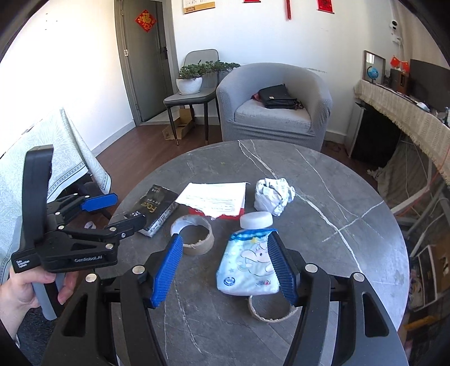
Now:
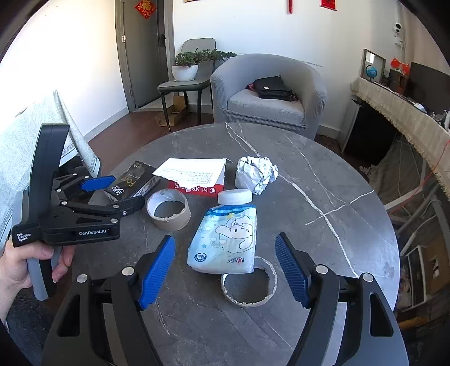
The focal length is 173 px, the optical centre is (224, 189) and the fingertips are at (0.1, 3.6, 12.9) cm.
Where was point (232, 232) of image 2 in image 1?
[257, 256]
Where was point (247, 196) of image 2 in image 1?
[268, 220]
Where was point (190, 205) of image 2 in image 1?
[213, 229]
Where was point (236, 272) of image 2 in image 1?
[264, 293]
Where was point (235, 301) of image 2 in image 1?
[262, 318]
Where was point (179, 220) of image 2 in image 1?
[204, 246]
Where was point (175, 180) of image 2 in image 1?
[200, 209]
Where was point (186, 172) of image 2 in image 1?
[209, 199]
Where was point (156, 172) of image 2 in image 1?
[179, 200]
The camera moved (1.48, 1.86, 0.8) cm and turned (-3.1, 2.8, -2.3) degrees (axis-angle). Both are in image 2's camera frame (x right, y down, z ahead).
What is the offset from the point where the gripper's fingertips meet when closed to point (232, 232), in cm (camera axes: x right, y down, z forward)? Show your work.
Match in image 1: (257, 256)
Lens distortion: too large to triangulate
Depth by eye ≈ 15.5 cm
Right of the camera = (x − centre x) × depth / focal length = (232 − 224) × 15.5 / 173 = 0.7 cm
Down from the camera = (y − centre y) × depth / focal length = (232 − 189) × 15.5 / 173 = 3.9 cm
From the fingertips = (right, down, depth) − fingertips = (0.7, 3.9, 15.5) − (0.1, 3.6, 12.9) = (0.6, 0.3, 2.6) cm
Between the fingers? no
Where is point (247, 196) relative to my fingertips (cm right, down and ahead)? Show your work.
Match in image 1: (268, 220)
Lens distortion: small
Corrected for the turn = (268, 220) rotated by (3.1, -2.8, 2.3) degrees = (258, 212)
Parallax in y = 212 − 196 = 16 px
Pixels from centre = 212 − 189 = 23 px
Depth = (focal length × move down − pixels from centre × move ahead) / parallax = (173 × 1.86 − 23 × 0.8) / 16 = (321.78 − 18.4) / 16 = 303.38 / 16 = 19.0 cm
Right of the camera = (x − centre x) × depth / focal length = (247 − 224) × 19.0 / 173 = 2.5 cm
Down from the camera = (y − centre y) × depth / focal length = (196 − 189) × 19.0 / 173 = 0.8 cm
From the fingertips = (right, down, depth) − fingertips = (2.5, 0.8, 19.0) − (0.1, 3.6, 12.9) = (2.4, -2.8, 6.1) cm
Between the fingers? no
